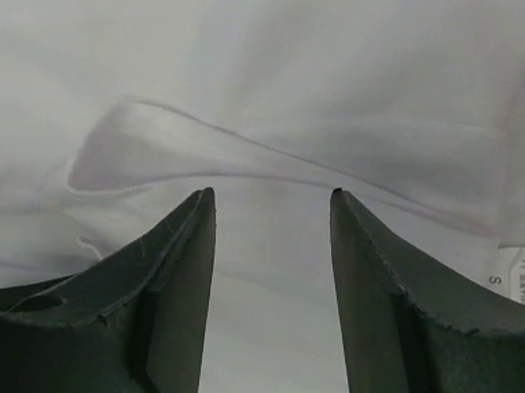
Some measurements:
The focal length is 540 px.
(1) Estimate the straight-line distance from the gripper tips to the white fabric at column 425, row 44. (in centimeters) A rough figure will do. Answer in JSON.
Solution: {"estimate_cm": 7}
